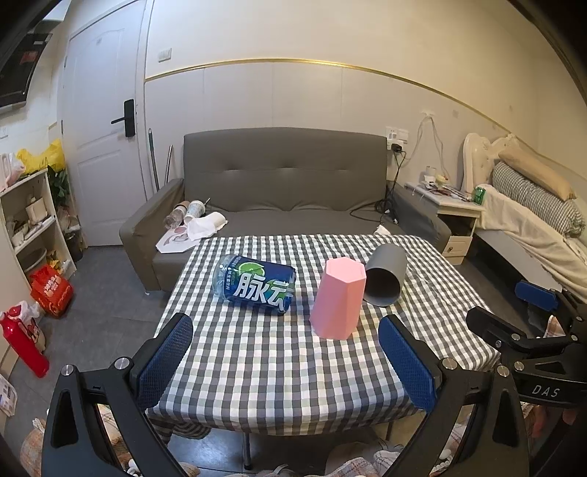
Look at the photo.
the blue-labelled plastic bottle estimated length ... 11.6 cm.
breadth of the blue-labelled plastic bottle ... 6.0 cm.
larger camera distance the grey round cup near <386, 265> or the pink hexagonal cup near <335, 312> ... The grey round cup.
the blue-labelled plastic bottle distance from viewpoint ... 30.0 cm.
